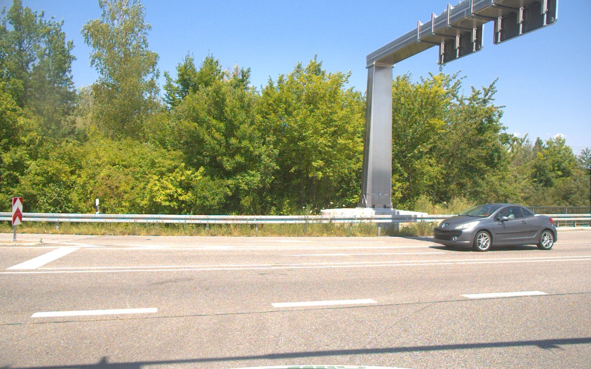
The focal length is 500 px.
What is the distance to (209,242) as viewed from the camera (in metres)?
16.3

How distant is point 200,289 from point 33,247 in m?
8.08

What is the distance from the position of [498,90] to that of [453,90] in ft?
9.42

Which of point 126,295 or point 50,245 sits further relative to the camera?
point 50,245

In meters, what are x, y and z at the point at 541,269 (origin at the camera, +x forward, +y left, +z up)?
(10.57, -5.13, -1.78)

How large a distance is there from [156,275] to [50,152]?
1625 centimetres

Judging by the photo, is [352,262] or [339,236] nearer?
[352,262]

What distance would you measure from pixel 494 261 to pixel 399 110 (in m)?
17.4

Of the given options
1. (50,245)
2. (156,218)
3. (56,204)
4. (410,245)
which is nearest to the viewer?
(50,245)

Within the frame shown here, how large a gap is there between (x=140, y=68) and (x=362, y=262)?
24120 millimetres

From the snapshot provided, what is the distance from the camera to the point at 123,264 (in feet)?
34.1

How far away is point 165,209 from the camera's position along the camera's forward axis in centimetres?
2201

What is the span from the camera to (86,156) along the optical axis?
23.4 meters

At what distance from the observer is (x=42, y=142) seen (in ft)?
76.2

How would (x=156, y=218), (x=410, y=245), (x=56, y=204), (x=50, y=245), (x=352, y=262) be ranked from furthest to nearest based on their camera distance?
(x=56, y=204), (x=156, y=218), (x=410, y=245), (x=50, y=245), (x=352, y=262)

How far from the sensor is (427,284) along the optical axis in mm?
8331

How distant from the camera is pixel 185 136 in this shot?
87.2 ft

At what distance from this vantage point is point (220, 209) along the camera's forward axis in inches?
889

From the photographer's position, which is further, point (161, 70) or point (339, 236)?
point (161, 70)

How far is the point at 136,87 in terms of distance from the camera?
29.9 metres

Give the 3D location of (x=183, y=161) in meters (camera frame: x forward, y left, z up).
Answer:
(22.40, 5.25, 0.87)

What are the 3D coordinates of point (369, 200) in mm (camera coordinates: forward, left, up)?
(23343, -3263, -830)

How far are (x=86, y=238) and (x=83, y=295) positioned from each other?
11303mm
